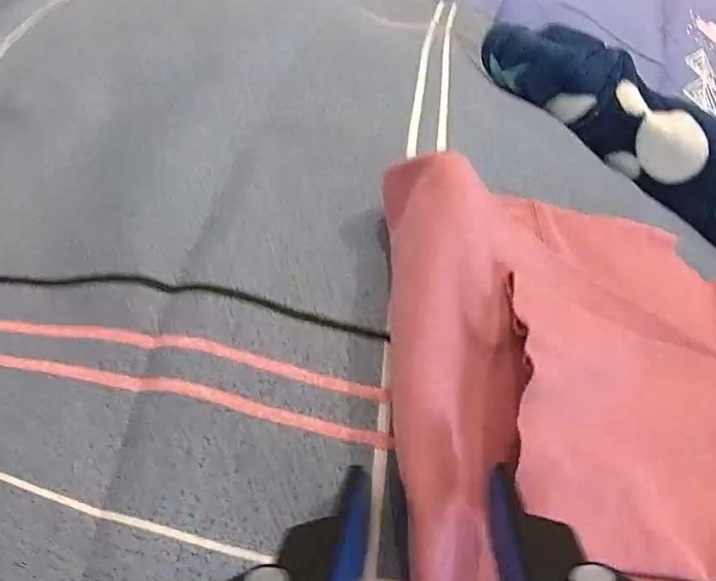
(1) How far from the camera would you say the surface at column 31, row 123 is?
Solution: Estimated at 23.7 cm.
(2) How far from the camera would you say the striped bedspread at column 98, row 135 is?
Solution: Estimated at 22.2 cm.
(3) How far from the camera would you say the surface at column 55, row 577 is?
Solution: Estimated at 10.3 cm.
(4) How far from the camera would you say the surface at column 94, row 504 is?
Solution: Estimated at 11.7 cm.
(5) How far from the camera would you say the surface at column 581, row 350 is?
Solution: Estimated at 15.5 cm.
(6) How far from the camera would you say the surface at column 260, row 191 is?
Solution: Estimated at 19.5 cm.
